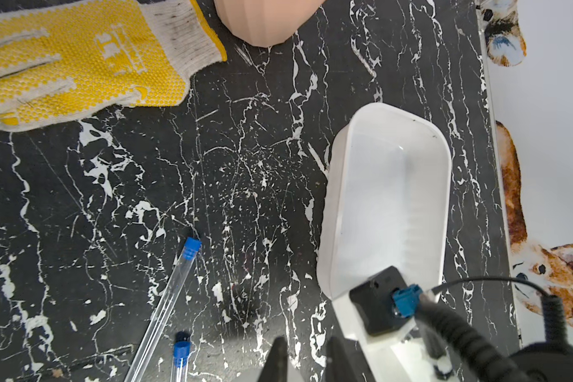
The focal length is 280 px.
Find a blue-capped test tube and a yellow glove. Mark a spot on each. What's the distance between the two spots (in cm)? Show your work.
Blue-capped test tube: at (184, 263), depth ≈ 30.0 cm
Yellow glove: at (87, 55), depth ≈ 27.0 cm
Gap across the image ≈ 21.1 cm
Depth gap = 30.0 - 27.0 = 3.0 cm
Straight-line distance = √(gap across the image² + depth gap²) = √(21.1² + 3.0²) = 21.3 cm
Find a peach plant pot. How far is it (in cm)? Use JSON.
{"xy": [262, 8], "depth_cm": 26.2}
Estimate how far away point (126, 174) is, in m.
0.287
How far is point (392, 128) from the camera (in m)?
0.379
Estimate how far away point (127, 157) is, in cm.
28.9
